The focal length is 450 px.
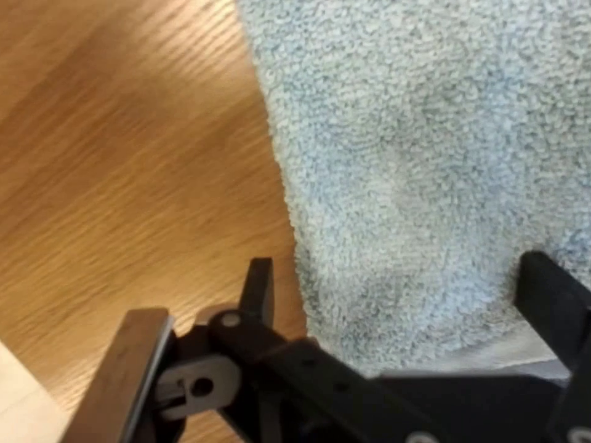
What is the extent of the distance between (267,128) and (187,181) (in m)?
0.04

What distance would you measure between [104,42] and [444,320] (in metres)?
0.17

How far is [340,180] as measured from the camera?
172 mm

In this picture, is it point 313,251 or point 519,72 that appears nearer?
point 519,72

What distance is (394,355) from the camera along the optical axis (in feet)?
0.61

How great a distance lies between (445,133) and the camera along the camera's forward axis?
154 millimetres

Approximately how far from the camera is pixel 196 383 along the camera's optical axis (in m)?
0.11

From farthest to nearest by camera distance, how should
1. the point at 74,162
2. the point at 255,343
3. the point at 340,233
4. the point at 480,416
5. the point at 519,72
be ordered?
1. the point at 74,162
2. the point at 340,233
3. the point at 519,72
4. the point at 255,343
5. the point at 480,416

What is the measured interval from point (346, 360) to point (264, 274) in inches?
2.86

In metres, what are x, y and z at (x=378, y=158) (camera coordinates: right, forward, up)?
(0.031, 0.166, 0.023)

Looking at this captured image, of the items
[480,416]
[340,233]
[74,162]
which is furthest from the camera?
[74,162]

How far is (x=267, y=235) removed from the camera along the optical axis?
194mm

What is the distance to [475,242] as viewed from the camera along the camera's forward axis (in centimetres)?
16.3

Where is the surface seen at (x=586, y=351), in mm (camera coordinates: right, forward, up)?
(61, 90, -27)

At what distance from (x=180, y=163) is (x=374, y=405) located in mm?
143

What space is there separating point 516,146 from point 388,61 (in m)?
0.05

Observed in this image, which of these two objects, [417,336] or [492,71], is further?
[417,336]

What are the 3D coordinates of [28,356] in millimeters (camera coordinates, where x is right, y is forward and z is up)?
(-143, 253, -73)

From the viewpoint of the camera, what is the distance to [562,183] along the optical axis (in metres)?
0.15

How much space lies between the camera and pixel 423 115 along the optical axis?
15.5 cm

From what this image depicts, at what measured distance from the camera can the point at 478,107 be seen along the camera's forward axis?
0.15m

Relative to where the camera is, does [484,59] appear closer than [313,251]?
Yes

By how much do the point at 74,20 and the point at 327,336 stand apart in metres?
0.16
